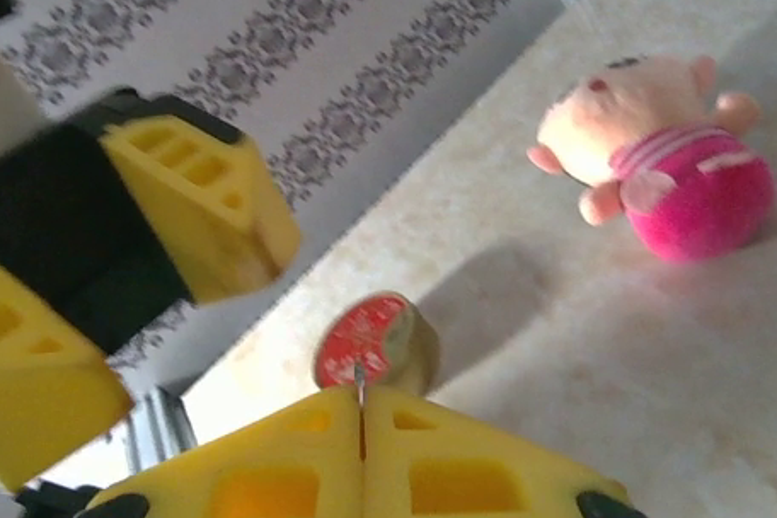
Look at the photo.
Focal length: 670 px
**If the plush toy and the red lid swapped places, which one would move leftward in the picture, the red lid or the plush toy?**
the plush toy

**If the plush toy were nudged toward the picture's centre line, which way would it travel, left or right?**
left

